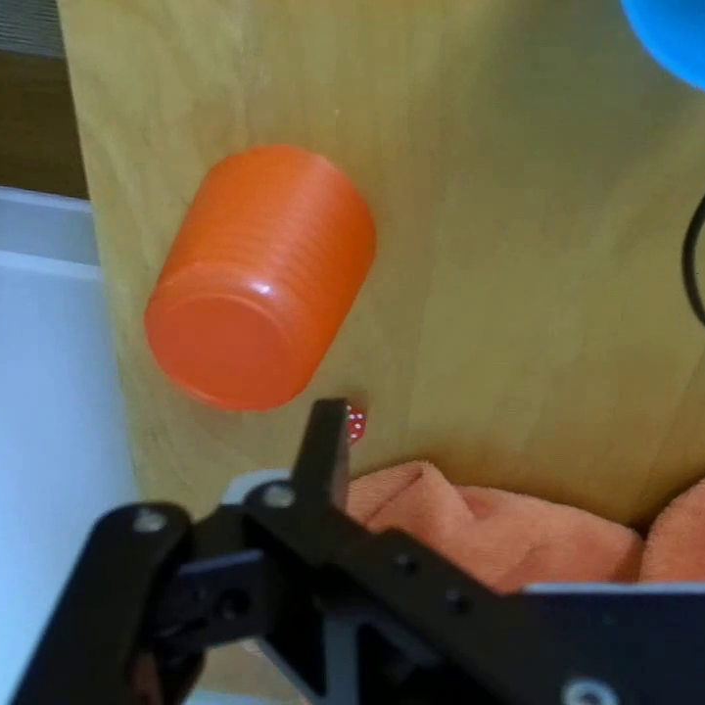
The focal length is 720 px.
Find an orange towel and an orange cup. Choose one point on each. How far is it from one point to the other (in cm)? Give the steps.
Orange towel: at (518, 540), depth ~ 35.2 cm
Orange cup: at (269, 258), depth ~ 22.6 cm
Gap in the image plane ~ 15.6 cm
Depth gap = 35.2 - 22.6 = 12.6 cm
Straight-line distance = sqrt(gap in the image plane**2 + depth gap**2) = sqrt(15.6**2 + 12.6**2) = 20.1 cm
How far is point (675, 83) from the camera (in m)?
0.251
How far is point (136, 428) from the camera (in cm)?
37.5
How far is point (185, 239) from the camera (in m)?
0.240
